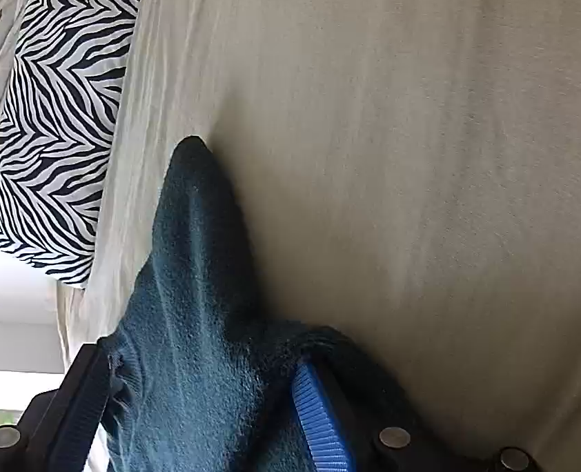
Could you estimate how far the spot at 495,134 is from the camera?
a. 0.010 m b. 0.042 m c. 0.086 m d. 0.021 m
c. 0.086 m
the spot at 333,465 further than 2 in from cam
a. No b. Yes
b. Yes
